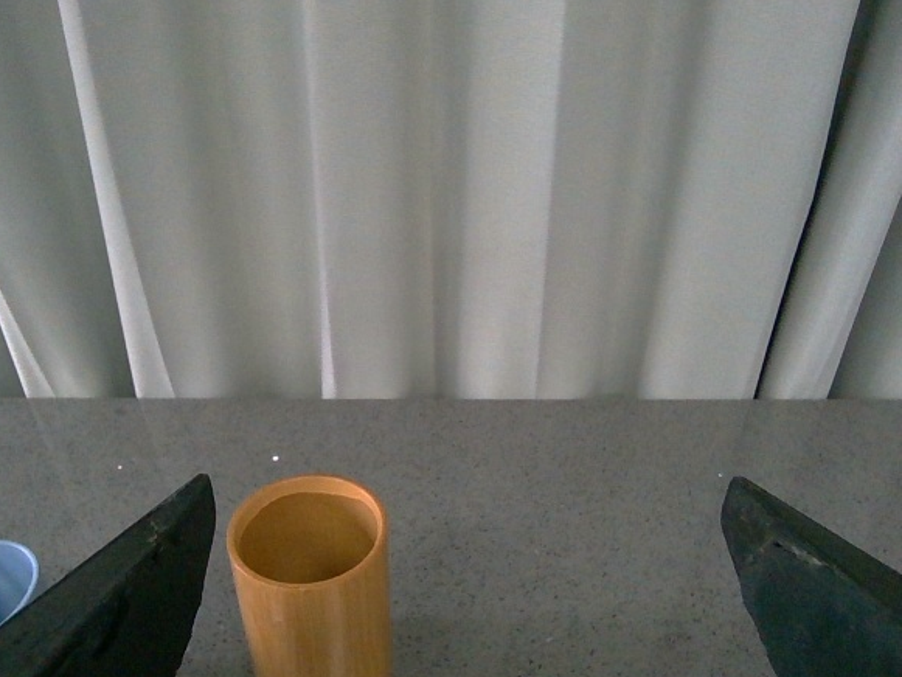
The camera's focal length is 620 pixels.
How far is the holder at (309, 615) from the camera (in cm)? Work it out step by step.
Real size ~ 7.6 cm
Opposite edges: (238, 599), (388, 595)
Size in the image = sqrt((388 - 238)**2 + (599 - 595)**2) = 150 px
Depth = focal length * real size / size in the image = 620 * 7.6 / 150 = 31.4 cm
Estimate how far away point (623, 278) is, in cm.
60.3
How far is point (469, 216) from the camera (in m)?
0.565
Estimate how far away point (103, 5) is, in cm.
45.5
